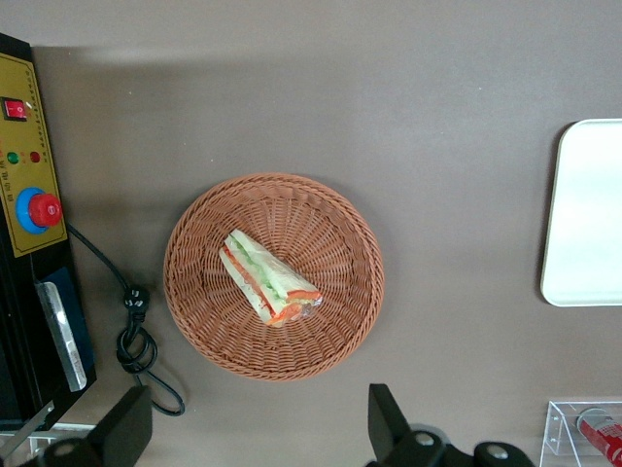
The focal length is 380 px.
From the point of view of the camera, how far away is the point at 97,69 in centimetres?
49.5

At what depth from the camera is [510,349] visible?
578 mm

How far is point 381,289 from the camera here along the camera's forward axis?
505mm

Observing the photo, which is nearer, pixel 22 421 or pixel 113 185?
pixel 22 421

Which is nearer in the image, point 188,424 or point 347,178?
point 347,178

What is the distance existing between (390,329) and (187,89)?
1.463ft

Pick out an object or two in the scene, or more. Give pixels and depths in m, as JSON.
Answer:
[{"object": "reddish-brown wicker basket", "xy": [276, 276], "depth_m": 0.465}]

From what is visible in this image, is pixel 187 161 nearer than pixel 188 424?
Yes

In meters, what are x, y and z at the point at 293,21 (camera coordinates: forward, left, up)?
(0.483, 0.027, 0.279)

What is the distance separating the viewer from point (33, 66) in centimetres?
48.2

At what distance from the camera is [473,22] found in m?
0.48

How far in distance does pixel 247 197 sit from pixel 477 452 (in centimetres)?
44.0

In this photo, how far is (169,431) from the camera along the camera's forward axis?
60.8 centimetres

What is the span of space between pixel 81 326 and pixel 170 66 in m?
0.38

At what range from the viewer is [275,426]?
1.987 ft

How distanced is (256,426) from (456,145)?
1.726 ft

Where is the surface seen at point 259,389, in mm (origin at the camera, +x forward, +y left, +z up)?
(591, 85, -238)

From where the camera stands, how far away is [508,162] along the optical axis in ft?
1.70
